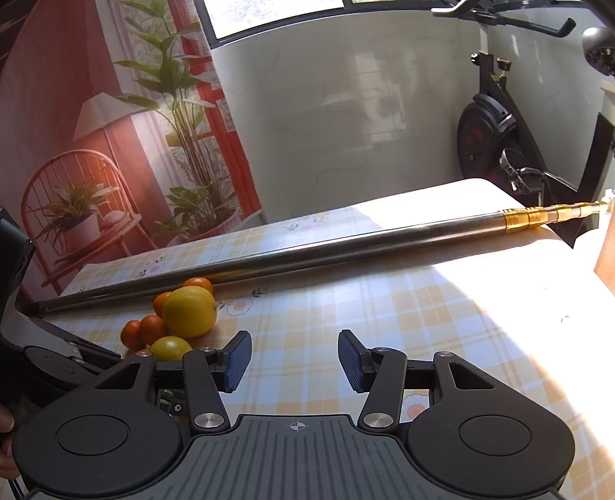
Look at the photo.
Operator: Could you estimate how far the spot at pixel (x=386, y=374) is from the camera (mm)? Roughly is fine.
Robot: Approx. 78 millimeters.
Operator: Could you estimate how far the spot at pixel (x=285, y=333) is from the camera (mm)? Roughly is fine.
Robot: Approx. 269 millimeters.
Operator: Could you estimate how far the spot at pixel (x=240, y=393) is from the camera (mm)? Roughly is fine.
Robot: Approx. 226 millimeters.
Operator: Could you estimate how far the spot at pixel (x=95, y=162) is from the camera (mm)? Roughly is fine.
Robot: Approx. 744 millimeters.
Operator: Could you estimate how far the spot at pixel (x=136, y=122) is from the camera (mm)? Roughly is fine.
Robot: Approx. 793 millimeters.
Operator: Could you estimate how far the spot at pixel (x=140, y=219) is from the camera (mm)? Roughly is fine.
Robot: Approx. 926 millimeters.
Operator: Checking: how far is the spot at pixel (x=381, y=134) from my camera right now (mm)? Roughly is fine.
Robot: Approx. 1222 millimeters.
